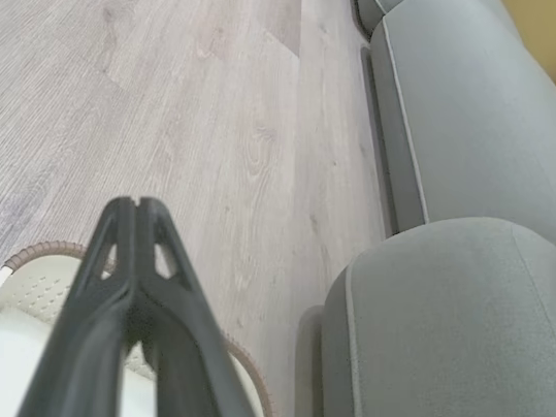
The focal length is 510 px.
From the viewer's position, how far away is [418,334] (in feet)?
2.221

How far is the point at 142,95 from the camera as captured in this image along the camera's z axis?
2.771 ft

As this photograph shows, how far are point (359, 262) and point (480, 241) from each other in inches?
6.61

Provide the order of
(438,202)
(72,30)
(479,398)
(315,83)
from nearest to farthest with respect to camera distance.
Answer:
(479,398), (72,30), (438,202), (315,83)

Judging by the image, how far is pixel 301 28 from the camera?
1568 mm

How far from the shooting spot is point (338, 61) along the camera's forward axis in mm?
1654

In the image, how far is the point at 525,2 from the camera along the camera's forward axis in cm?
232.4

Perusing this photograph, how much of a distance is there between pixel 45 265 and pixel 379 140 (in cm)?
124.0

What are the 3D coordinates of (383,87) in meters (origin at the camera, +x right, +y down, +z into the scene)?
(0.306, -0.367, 1.592)

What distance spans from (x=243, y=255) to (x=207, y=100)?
1.088ft

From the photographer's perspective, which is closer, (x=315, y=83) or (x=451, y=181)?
(x=451, y=181)

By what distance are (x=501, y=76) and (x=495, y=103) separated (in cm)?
11.6

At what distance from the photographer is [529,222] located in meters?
1.001

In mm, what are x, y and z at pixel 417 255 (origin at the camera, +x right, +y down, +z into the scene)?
(179, 60, 751)

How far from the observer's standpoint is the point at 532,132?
1.164m

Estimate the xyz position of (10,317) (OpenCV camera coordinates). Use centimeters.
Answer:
(-24.6, 10.5, 43.9)

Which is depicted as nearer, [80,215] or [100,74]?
[80,215]

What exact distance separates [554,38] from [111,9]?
1806 millimetres

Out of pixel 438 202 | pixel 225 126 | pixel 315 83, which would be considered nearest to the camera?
pixel 225 126

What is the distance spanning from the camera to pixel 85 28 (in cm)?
81.0

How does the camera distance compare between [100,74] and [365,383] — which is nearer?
[365,383]

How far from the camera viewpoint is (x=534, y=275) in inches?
26.66

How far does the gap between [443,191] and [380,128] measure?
471 millimetres
